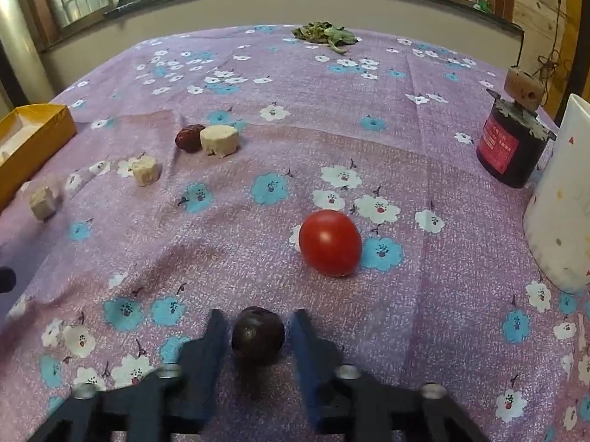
After applying np.flipud to the image, which would appear higher, the red tomato at column 330, row 242 or the dark plum?
Answer:
the dark plum
Reading the picture upward from its lower edge, which comes last, the red tomato at column 330, row 242 or the dark plum?
Answer:
the red tomato
